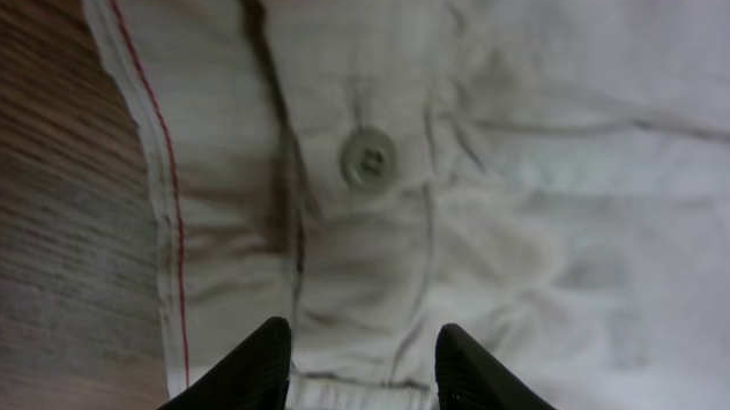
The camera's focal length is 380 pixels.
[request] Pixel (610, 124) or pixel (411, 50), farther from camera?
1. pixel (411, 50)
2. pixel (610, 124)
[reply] 2. pixel (610, 124)
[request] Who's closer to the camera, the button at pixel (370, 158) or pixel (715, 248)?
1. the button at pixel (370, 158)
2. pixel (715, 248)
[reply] 1. the button at pixel (370, 158)
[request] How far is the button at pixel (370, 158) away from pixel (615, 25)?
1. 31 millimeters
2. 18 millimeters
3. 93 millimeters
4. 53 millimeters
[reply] 3. 93 millimeters
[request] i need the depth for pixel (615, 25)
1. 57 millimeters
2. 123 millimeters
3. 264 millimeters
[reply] 2. 123 millimeters
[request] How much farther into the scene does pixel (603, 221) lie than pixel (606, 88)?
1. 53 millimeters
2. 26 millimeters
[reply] 2. 26 millimeters
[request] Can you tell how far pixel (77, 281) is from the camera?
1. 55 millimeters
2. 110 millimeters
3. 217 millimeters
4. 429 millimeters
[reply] 2. 110 millimeters
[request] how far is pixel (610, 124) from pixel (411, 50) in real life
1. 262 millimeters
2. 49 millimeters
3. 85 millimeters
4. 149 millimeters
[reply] 3. 85 millimeters
